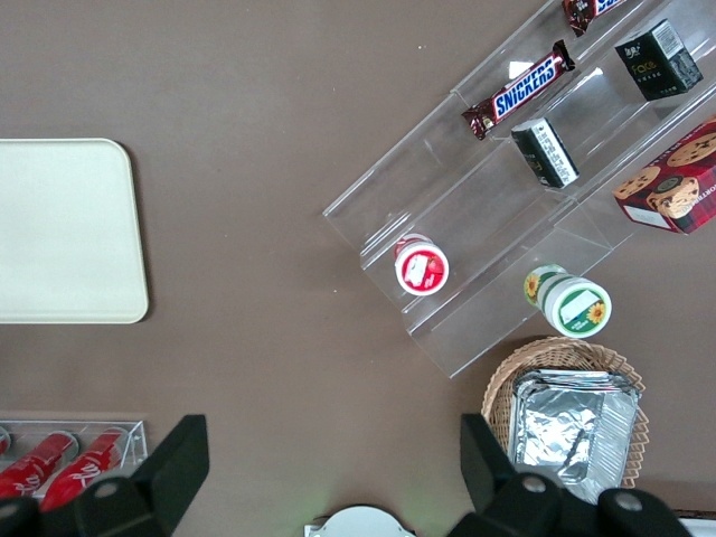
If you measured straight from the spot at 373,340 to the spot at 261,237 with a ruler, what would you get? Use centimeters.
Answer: roughly 21.7 centimeters
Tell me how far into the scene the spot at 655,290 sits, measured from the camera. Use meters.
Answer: roughly 0.625 meters
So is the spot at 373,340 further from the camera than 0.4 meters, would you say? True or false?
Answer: true
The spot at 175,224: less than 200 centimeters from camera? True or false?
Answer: true
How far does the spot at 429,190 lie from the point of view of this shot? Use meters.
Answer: roughly 0.588 meters
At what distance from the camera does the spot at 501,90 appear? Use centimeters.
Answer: roughly 49.4 centimeters
